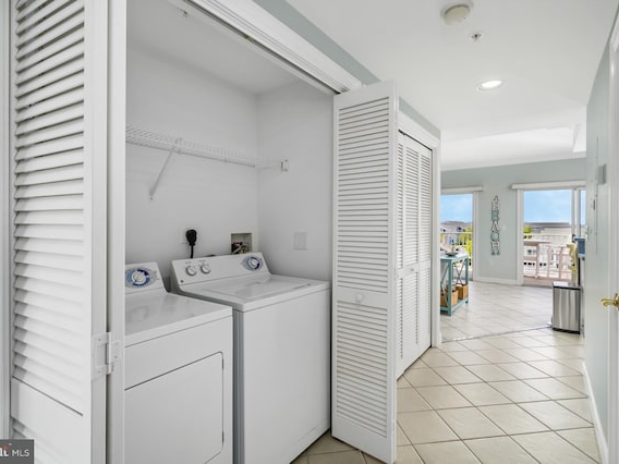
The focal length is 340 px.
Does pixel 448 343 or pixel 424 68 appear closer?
pixel 424 68

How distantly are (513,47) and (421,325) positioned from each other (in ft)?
7.77

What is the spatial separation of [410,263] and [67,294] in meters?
2.64

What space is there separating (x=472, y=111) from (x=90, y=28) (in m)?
3.21

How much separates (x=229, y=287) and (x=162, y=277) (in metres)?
0.43

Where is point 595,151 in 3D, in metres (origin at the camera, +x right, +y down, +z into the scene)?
(1.96, -0.55, 2.35)

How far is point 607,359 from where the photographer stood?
6.06ft

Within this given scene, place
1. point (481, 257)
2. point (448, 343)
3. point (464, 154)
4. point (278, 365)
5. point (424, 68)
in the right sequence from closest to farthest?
point (278, 365) → point (424, 68) → point (448, 343) → point (464, 154) → point (481, 257)

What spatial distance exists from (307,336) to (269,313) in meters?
0.37

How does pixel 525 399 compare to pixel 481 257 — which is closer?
pixel 525 399

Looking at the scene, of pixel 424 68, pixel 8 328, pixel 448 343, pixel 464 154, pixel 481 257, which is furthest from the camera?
pixel 481 257

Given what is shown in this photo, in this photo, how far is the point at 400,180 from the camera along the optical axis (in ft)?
9.24

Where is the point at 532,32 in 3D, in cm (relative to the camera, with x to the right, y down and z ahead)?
(124, -111, 190)

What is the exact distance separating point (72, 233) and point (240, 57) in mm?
1614

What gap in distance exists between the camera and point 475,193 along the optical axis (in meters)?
7.40

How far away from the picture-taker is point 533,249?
307 inches

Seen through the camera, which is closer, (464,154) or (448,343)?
(448,343)

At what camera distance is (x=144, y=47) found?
1.94 metres

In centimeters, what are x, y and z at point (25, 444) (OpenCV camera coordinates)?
(-83, 62, 99)

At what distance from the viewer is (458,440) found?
207 cm

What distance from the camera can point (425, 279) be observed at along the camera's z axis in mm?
3379

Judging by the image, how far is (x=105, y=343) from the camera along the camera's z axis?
85 cm

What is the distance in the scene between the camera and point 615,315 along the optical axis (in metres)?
1.58
